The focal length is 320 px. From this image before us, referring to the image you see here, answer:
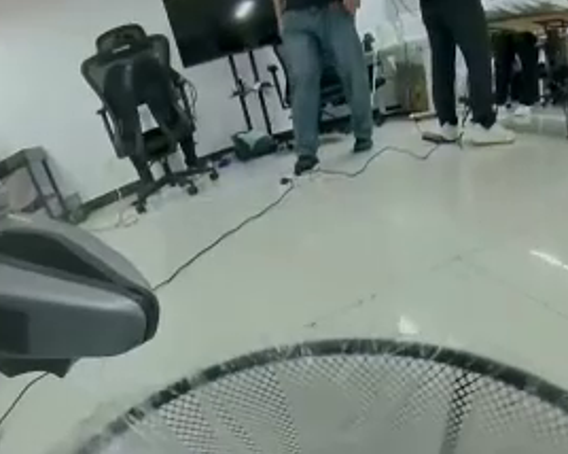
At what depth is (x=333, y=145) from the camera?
262.2 cm

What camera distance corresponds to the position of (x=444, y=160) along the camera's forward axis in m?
1.475

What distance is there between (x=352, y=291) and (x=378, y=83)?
340.5cm

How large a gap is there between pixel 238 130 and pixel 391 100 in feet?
6.593

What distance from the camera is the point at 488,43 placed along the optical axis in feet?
5.609

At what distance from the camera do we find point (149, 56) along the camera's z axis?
1875 mm

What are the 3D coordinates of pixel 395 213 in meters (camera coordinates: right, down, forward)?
(0.341, -0.051, 0.971)

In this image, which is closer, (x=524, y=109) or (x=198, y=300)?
(x=198, y=300)

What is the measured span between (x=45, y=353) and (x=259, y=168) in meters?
2.379

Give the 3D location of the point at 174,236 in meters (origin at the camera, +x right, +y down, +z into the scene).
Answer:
(-0.470, 0.030, 1.366)

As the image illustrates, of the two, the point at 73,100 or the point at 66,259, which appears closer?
the point at 66,259

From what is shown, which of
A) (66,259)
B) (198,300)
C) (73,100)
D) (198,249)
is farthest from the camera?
(73,100)

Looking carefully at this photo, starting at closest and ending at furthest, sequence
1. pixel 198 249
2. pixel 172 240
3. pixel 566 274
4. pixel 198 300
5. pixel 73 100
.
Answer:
pixel 566 274 → pixel 198 300 → pixel 198 249 → pixel 172 240 → pixel 73 100

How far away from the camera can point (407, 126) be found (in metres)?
2.890

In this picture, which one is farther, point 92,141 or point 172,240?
point 92,141

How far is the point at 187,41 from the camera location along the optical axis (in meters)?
2.982

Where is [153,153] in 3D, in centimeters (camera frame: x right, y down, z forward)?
(-86.0, -50.8, 211.6)

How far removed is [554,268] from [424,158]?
1.141 meters

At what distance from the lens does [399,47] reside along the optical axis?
309.5cm

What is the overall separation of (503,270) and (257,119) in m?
3.353

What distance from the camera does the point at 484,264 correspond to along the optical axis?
23.68 inches

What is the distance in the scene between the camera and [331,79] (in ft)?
9.735

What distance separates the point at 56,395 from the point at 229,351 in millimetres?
425
